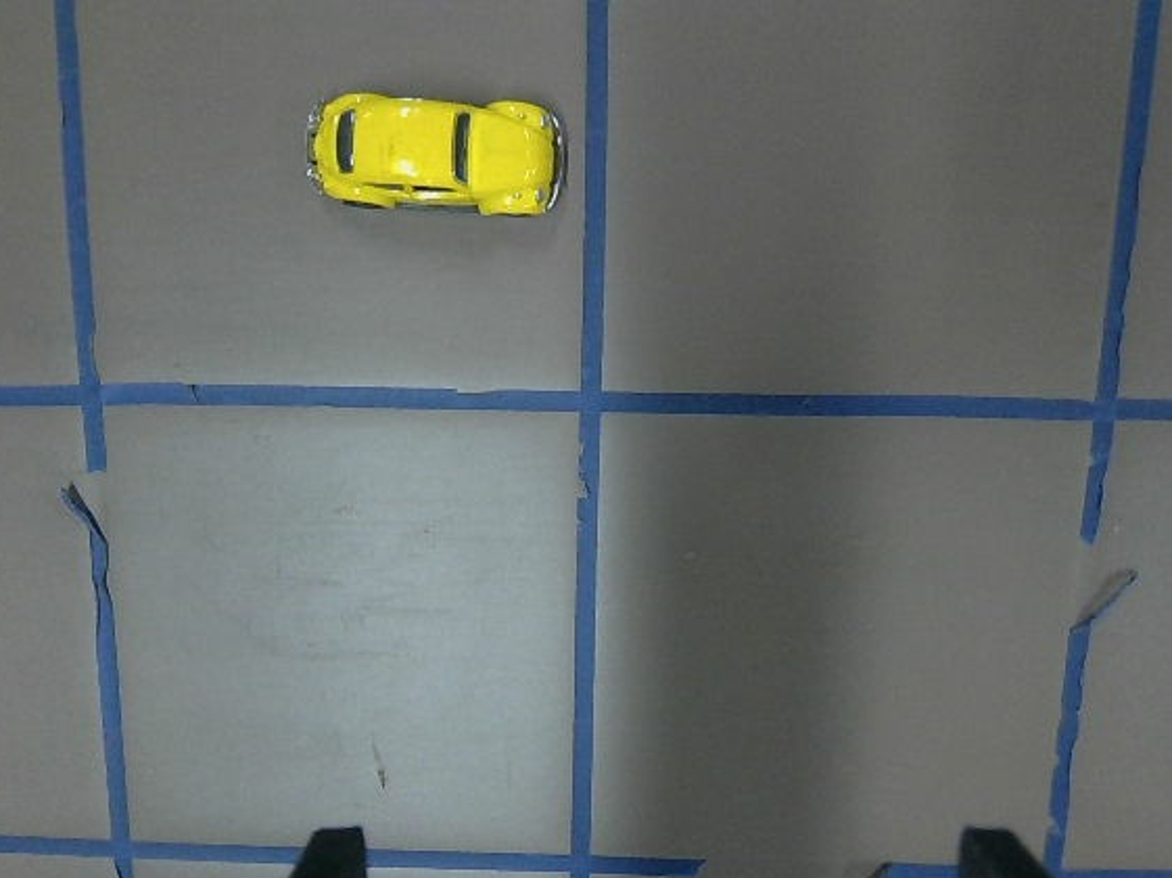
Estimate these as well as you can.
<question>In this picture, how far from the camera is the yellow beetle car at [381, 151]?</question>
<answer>415 mm</answer>
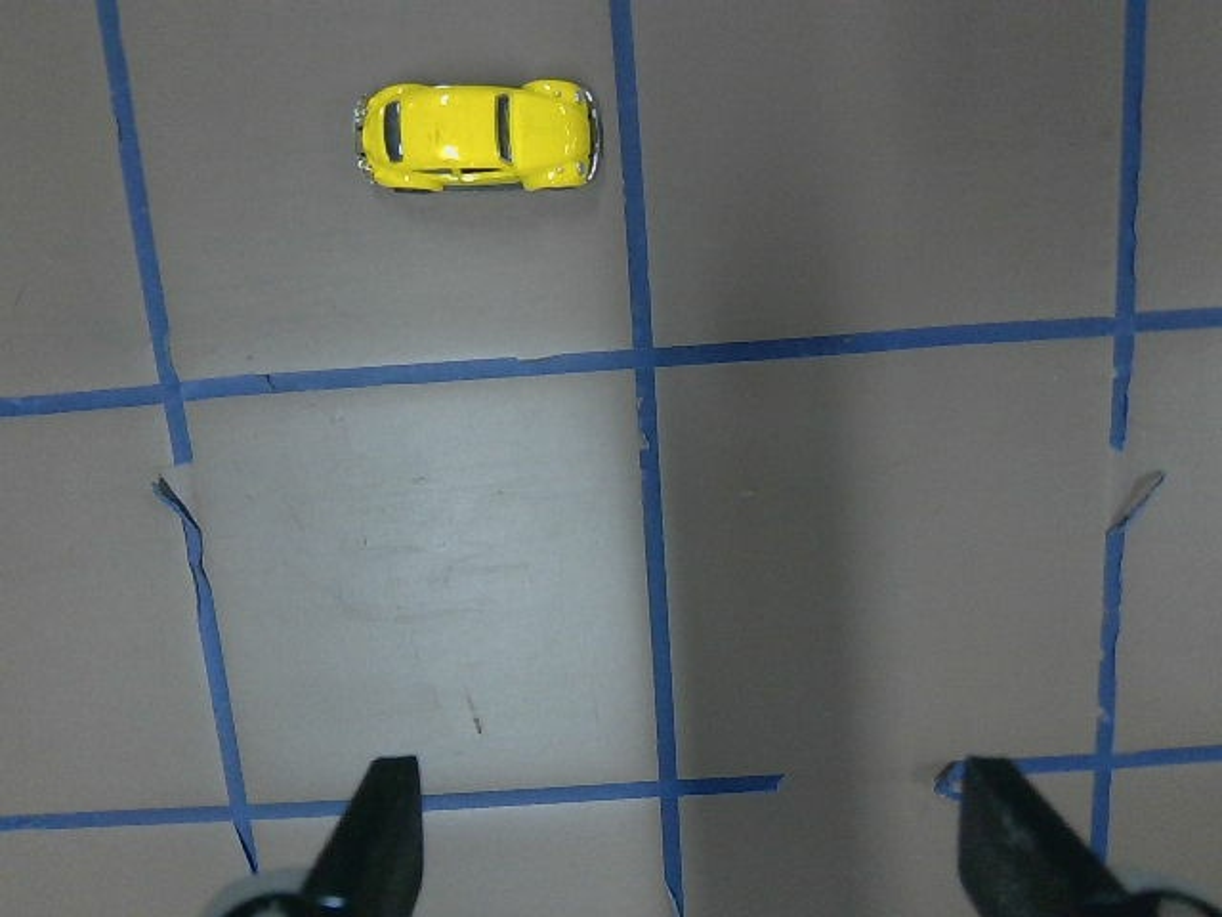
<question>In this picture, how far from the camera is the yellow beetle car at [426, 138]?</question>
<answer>398 mm</answer>
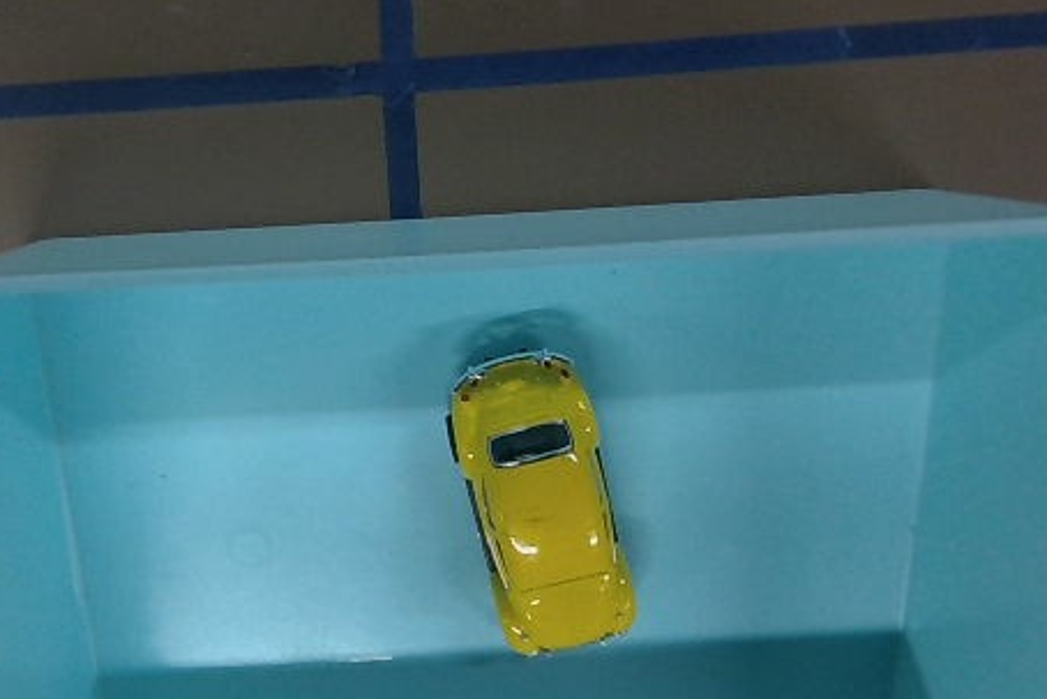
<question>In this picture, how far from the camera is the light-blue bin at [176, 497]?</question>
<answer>373 mm</answer>
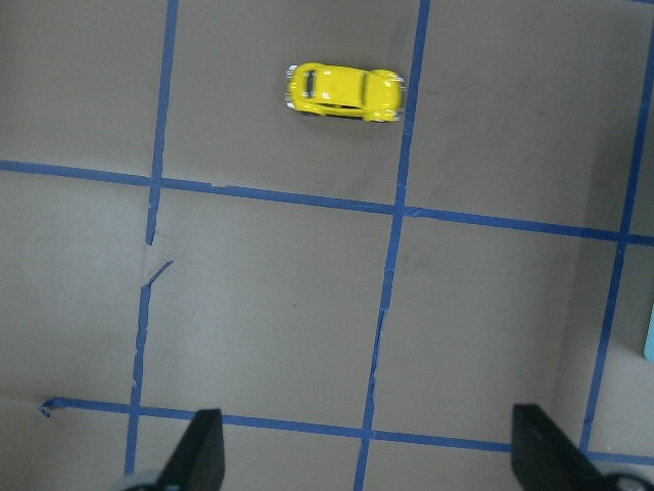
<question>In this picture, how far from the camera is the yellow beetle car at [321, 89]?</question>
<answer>444 mm</answer>
